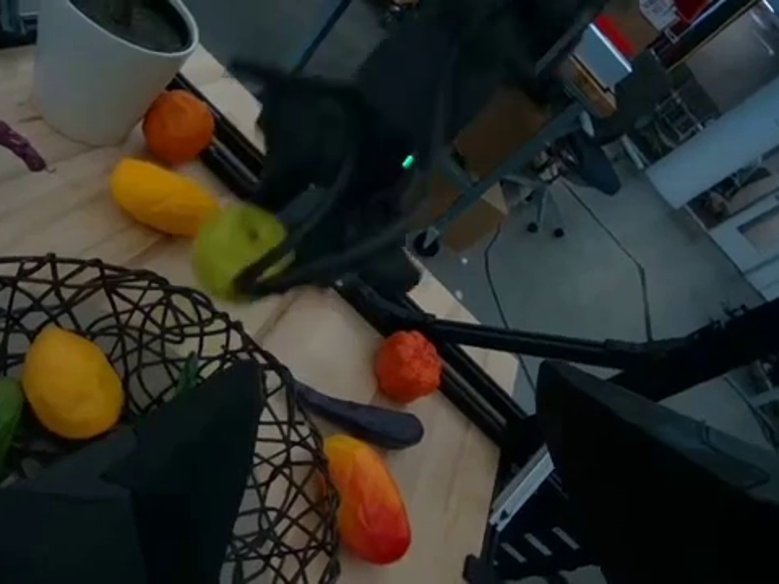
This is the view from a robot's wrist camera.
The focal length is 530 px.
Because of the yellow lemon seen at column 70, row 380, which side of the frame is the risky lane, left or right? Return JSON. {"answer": "left"}
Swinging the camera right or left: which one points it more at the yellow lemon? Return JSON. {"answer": "left"}
